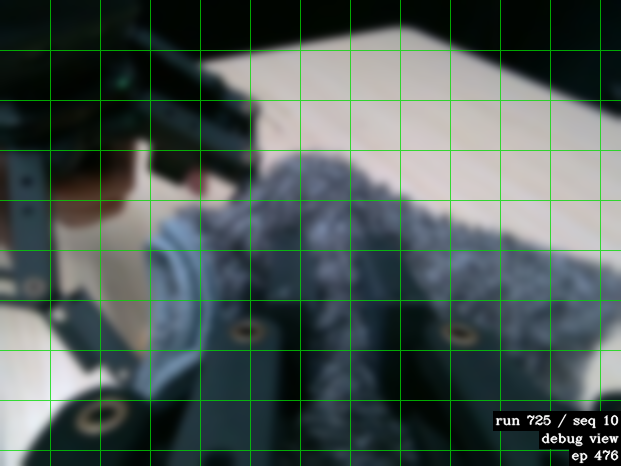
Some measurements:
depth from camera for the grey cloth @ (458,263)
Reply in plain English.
From the lens, the grey cloth @ (458,263) is about 97 mm away.
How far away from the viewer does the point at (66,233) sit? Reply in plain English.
Looking through the camera, the point at (66,233) is about 296 mm away.
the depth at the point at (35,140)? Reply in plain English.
From the lens, the point at (35,140) is about 137 mm away.
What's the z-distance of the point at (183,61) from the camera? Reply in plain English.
The point at (183,61) lies at roughly 162 mm from the camera.
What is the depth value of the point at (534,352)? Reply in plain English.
The image puts the point at (534,352) at a depth of 94 mm.
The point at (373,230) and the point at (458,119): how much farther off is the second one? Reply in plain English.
Along the viewing axis, the point at (458,119) lies beyond the point at (373,230) by 346 mm.
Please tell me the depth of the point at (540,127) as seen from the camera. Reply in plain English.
Relative to the camera, the point at (540,127) sits at a depth of 453 mm.
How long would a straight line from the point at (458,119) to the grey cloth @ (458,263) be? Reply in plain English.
The point at (458,119) and the grey cloth @ (458,263) sit about 404 mm from each other.
